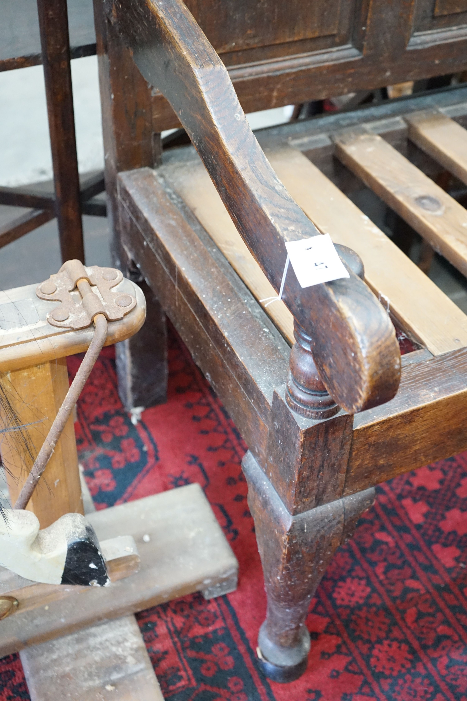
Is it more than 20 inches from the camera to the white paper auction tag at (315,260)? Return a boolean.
true
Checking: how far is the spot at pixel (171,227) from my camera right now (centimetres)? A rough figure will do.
I'd say 160 centimetres.
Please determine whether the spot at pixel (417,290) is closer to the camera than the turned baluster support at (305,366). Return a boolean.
false
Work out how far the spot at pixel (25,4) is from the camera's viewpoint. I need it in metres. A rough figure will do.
It's 1.67 metres away.
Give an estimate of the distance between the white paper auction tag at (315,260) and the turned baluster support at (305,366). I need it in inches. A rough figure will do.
My estimate is 5 inches.
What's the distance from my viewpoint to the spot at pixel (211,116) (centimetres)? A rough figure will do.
The camera is 128 centimetres from the spot at pixel (211,116).
